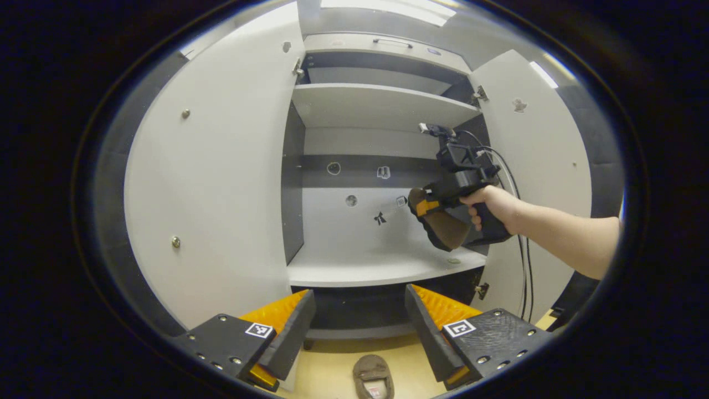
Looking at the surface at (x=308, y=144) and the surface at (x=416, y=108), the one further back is the surface at (x=308, y=144).
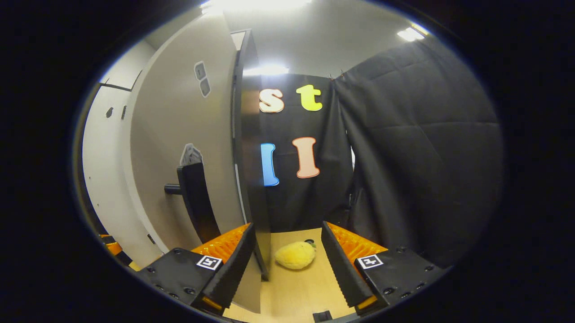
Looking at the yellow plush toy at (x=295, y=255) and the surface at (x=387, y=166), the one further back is the surface at (x=387, y=166).
